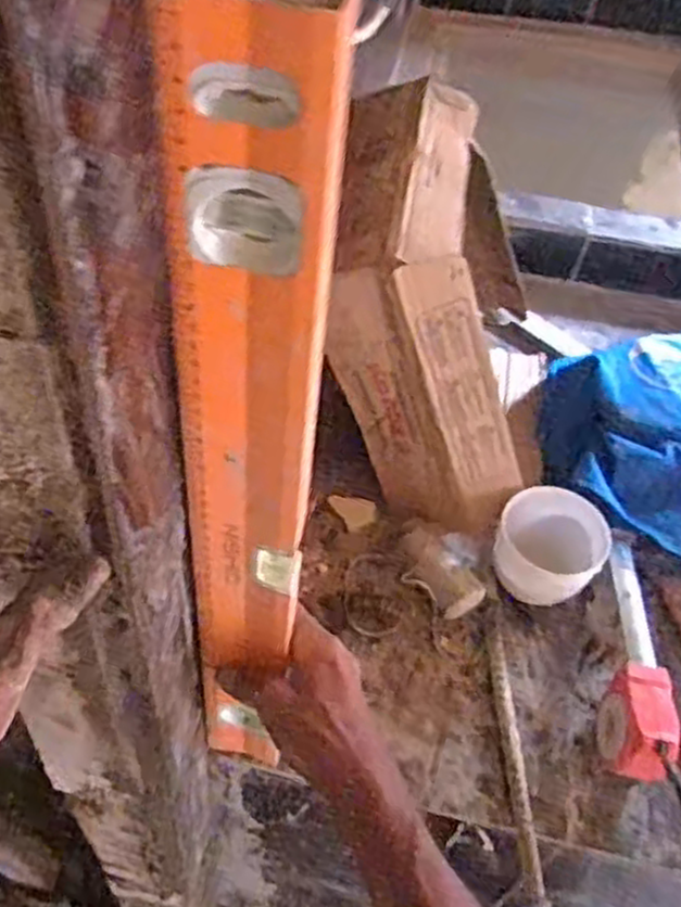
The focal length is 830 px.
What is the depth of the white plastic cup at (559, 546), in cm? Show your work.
Edges: (552, 486), (552, 606)
Physical size ≈ 11.3 cm
Size in pixels = 606 − 486 = 120 px
Distance = focal length × physical size ÷ size in pixels = 830 × 11.3 ÷ 120 = 78.2 cm
